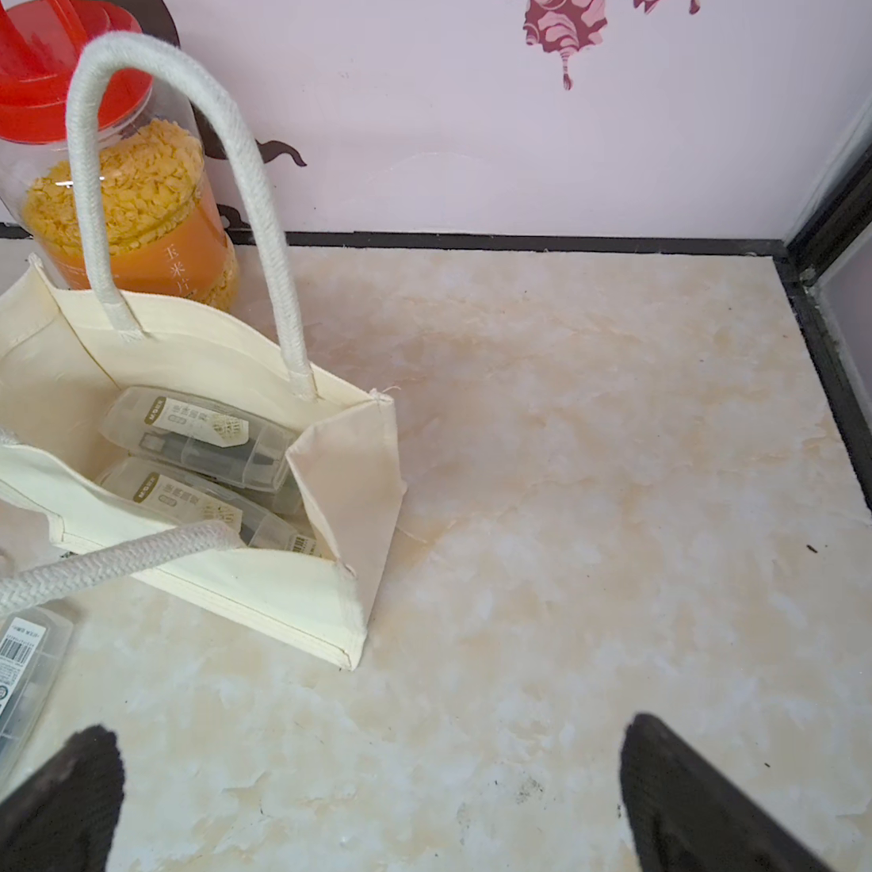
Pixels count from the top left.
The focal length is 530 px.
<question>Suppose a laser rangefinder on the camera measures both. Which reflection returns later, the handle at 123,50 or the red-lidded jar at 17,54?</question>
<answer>the red-lidded jar</answer>
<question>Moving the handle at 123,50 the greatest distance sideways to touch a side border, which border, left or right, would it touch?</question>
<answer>right</answer>
